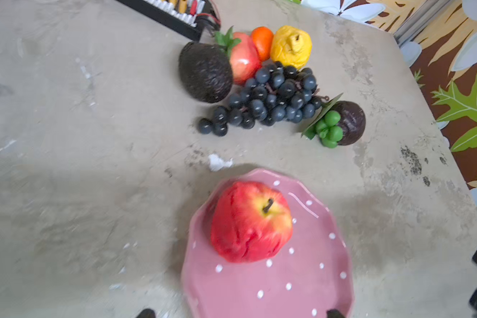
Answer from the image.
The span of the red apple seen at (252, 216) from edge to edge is 6.9 centimetres.
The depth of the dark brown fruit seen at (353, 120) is 33.5 centimetres.
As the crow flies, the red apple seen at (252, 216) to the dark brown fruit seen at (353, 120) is 23.0 centimetres.
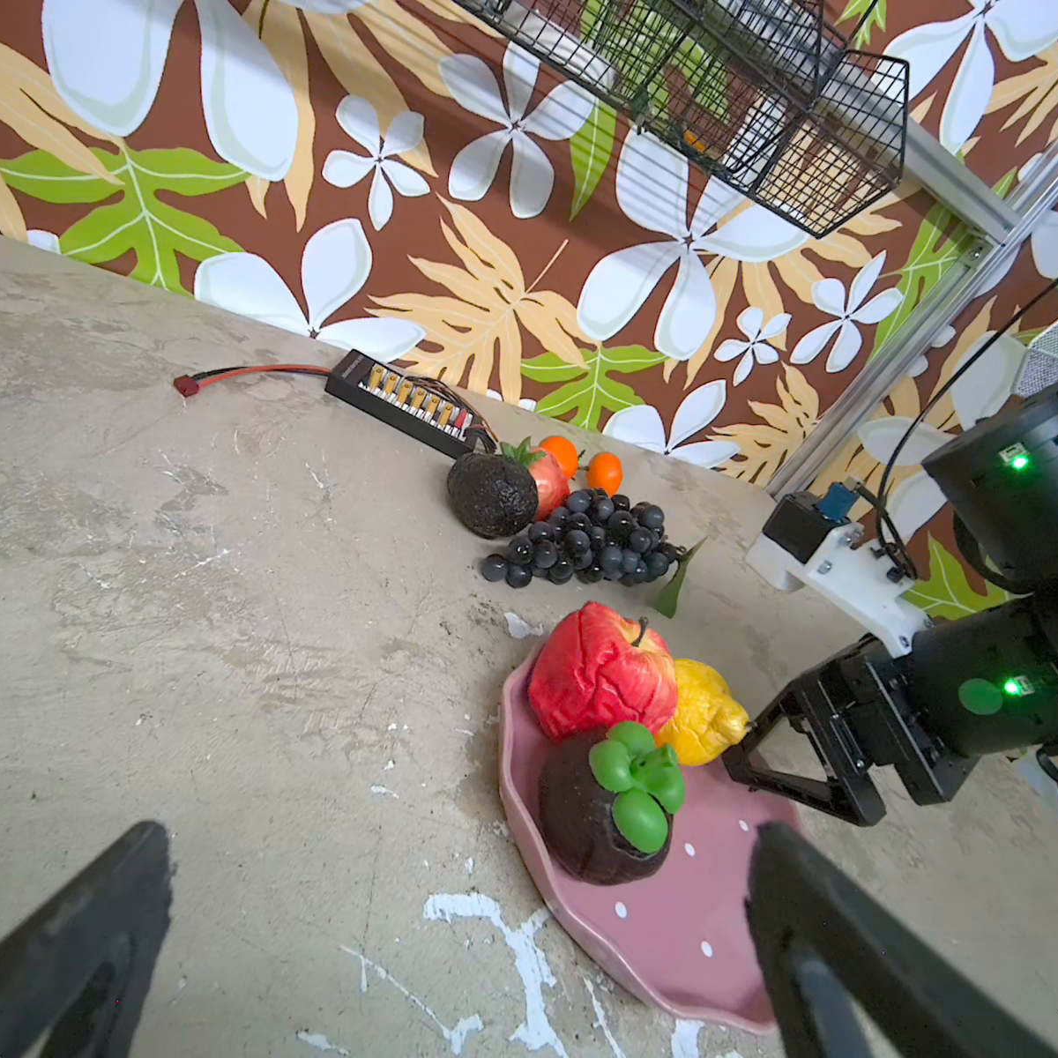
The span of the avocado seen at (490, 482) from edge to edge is 6.9 centimetres.
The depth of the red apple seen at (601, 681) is 28.8 centimetres.
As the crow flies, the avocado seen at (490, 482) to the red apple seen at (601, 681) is 17.3 centimetres.
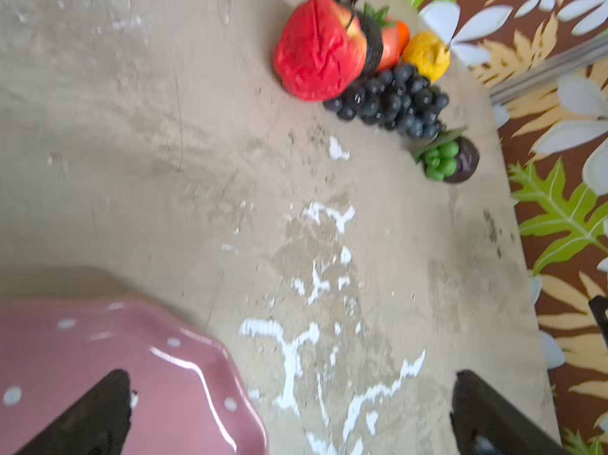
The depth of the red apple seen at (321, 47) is 24.8 centimetres.
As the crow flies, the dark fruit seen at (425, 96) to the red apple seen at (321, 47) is 16.8 centimetres.
